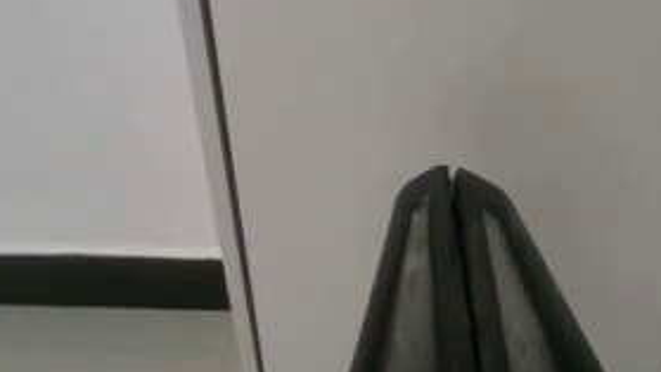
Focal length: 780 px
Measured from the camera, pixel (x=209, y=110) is 304 mm away.
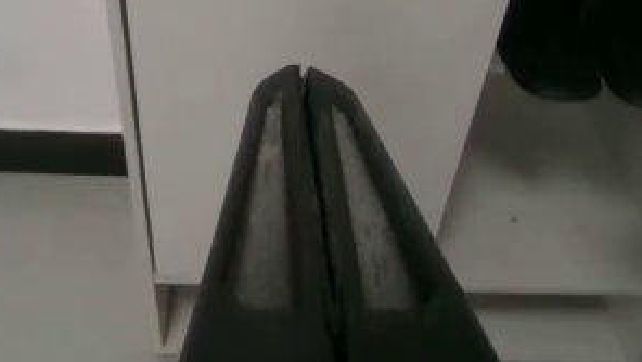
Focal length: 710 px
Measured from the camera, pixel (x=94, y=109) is 757 mm away.
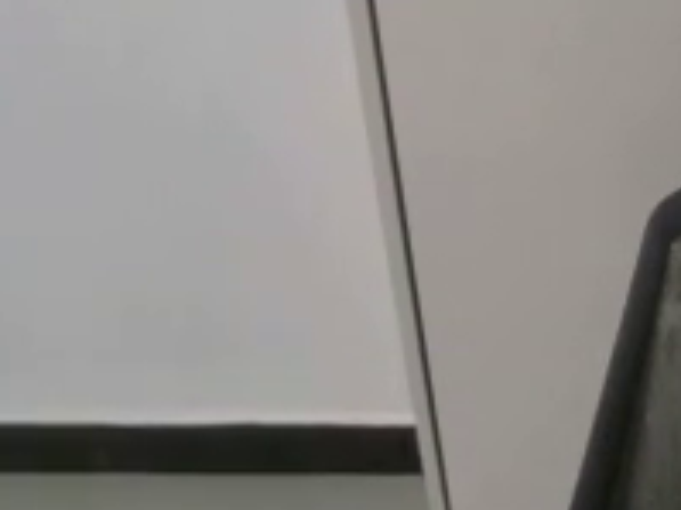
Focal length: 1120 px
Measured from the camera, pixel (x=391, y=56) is 449 mm away.
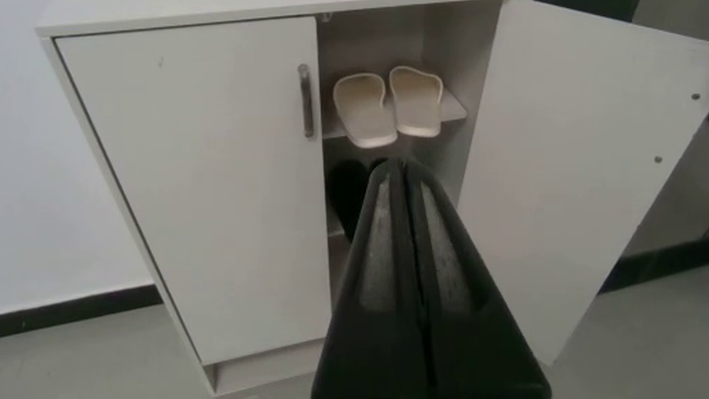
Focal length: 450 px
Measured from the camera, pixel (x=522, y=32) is 467 mm away.
